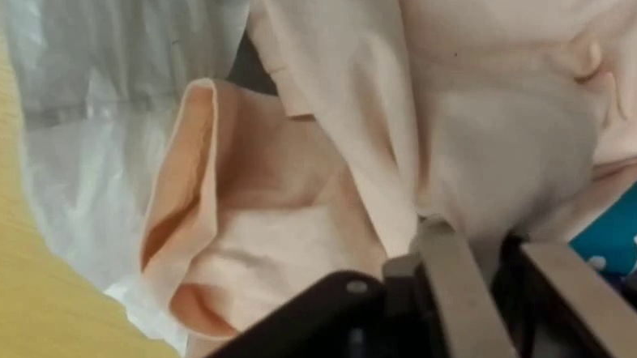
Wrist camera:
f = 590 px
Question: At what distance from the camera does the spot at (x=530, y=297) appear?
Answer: 12.7 cm

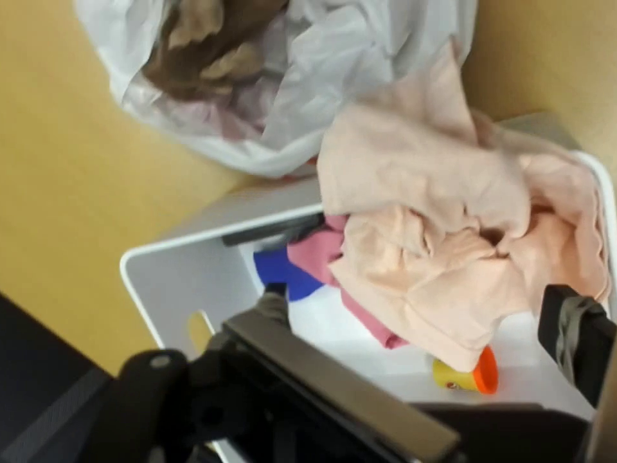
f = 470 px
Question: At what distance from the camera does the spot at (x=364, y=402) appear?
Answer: 8.4 cm

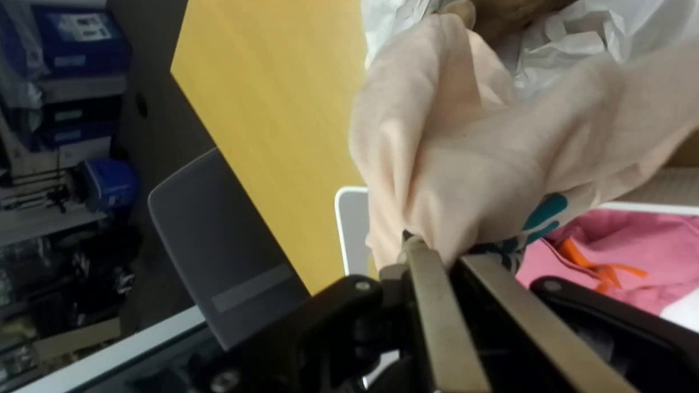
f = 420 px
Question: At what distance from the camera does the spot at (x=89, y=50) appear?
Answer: 298.3 cm

